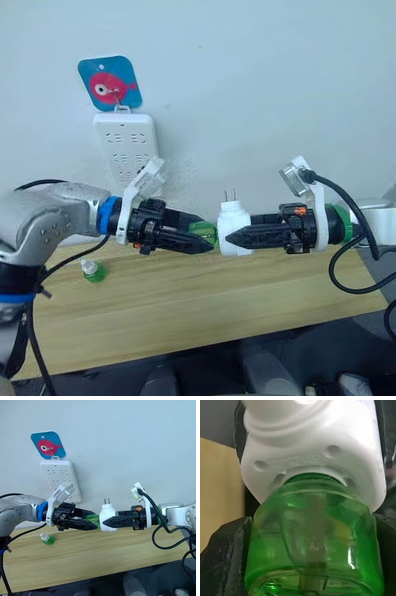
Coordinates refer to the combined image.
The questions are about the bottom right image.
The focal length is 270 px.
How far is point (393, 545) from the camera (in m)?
0.075
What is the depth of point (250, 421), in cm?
8.5
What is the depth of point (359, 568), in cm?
7.0
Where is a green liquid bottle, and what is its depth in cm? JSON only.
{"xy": [312, 542], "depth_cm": 7.0}
